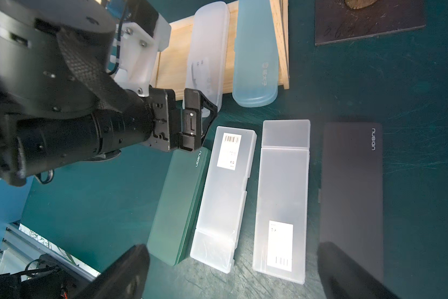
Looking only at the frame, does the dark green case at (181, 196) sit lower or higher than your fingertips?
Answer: higher
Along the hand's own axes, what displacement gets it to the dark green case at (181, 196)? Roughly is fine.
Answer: left by 9 centimetres, then down by 12 centimetres, then forward by 20 centimetres
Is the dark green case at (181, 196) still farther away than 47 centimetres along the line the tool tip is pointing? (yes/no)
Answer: no
